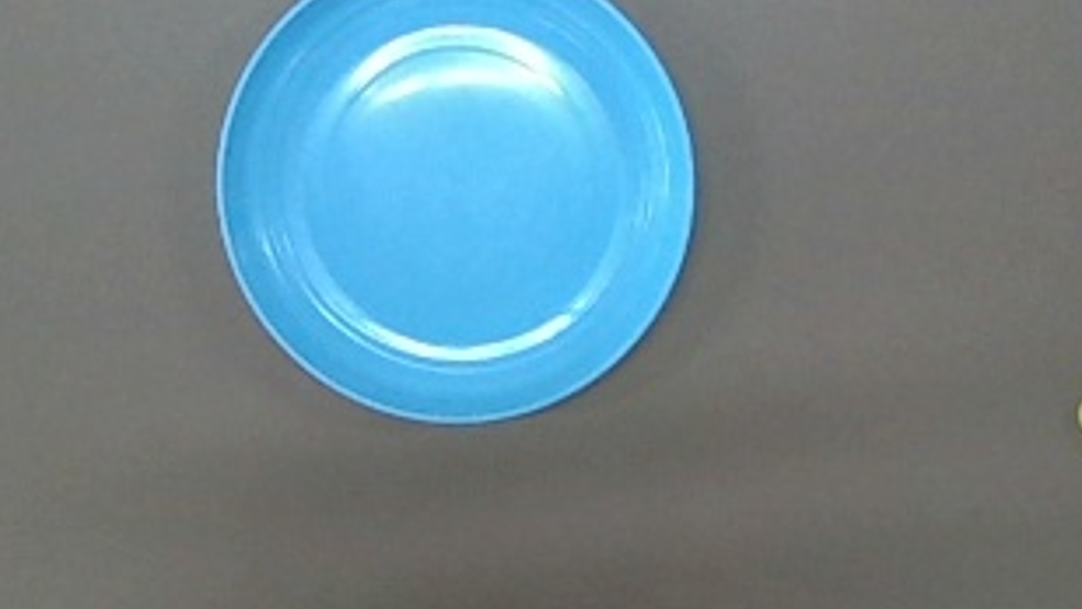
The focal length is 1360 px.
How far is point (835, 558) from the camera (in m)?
0.602
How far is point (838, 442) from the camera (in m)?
0.597
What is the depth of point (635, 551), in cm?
60.2
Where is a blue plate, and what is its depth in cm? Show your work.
Pixel: (453, 166)
Edges: (288, 16), (624, 353)
Span in pixels = √((624 - 288)² + (353 - 16)²) = 476 px
Real span ≈ 19.8 cm
Distance = focal length × real span / span in pixels = 1360 × 19.8 / 476 = 56.6 cm
